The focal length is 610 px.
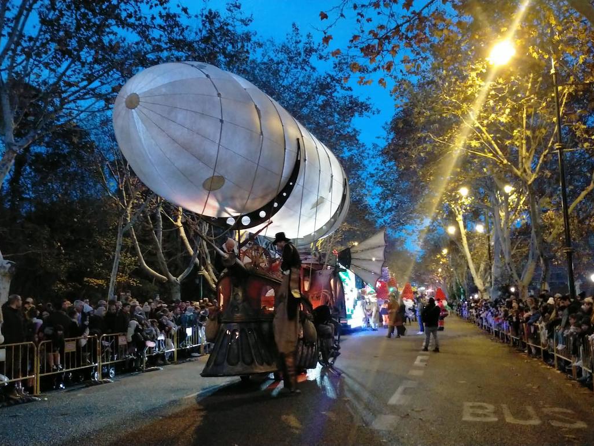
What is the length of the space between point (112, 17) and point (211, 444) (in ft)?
39.8

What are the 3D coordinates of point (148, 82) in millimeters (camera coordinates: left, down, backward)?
(2015, -1905, -8277)

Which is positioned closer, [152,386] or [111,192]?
[152,386]

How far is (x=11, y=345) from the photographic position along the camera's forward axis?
10164mm

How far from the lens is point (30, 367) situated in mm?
10859

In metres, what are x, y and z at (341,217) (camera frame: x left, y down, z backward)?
(-0.94, -0.12, -12.96)

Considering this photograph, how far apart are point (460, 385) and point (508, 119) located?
33.8 ft

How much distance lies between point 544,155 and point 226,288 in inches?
565

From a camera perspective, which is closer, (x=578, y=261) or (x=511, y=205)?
(x=511, y=205)

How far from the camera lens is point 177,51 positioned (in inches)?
635

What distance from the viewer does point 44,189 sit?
2686 centimetres

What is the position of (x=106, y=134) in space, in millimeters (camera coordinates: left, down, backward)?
(7658, -3550, -24487)

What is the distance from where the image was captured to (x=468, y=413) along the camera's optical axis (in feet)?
25.0

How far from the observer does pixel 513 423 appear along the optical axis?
23.2 feet

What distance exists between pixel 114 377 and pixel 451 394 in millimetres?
7443

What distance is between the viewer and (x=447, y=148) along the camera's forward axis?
22.9 metres

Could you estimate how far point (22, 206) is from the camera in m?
26.8

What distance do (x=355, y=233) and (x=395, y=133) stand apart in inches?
592

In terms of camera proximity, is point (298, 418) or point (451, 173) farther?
point (451, 173)

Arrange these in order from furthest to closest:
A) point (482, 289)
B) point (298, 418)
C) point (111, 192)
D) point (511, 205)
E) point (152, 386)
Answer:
point (482, 289)
point (511, 205)
point (111, 192)
point (152, 386)
point (298, 418)

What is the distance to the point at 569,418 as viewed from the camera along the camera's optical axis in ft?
24.8

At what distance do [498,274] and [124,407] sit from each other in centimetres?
2747

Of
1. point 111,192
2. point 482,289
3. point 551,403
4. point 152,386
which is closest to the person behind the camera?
point 551,403
